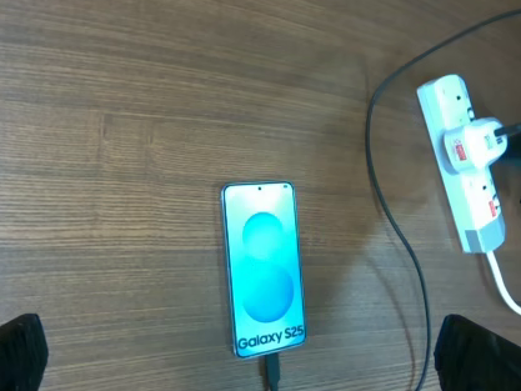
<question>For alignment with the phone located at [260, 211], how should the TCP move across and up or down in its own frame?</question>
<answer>Right: 1.2 centimetres, down: 10.0 centimetres</answer>
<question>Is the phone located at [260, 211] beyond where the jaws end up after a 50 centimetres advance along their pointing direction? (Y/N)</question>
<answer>N</answer>
